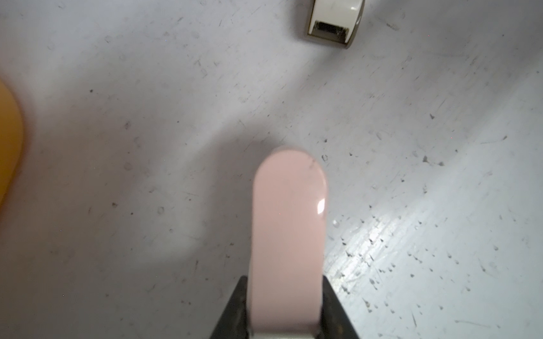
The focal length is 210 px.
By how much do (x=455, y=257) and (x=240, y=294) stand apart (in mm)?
121

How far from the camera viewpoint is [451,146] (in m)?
0.12

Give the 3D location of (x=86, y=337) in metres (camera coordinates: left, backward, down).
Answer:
(0.093, -0.116, 0.079)

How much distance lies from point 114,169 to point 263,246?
104 mm

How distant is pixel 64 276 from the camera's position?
0.389 feet

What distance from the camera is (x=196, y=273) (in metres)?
0.12

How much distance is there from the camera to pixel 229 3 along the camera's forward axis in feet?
0.42

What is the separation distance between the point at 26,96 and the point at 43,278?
0.09 m

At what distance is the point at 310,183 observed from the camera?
6.2 cm

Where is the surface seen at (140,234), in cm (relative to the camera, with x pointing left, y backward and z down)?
(7.0, -12.0, 3.2)

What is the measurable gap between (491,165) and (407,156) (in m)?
0.05

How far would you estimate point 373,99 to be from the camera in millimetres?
125

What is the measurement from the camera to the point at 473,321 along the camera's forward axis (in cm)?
11.6

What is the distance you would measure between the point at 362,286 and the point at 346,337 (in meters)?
0.06

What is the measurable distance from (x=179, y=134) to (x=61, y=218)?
7.3 centimetres

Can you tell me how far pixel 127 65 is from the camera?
127mm

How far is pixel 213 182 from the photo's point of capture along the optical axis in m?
0.12

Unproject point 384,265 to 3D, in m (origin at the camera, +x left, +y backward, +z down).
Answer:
(-0.063, -0.118, 0.049)
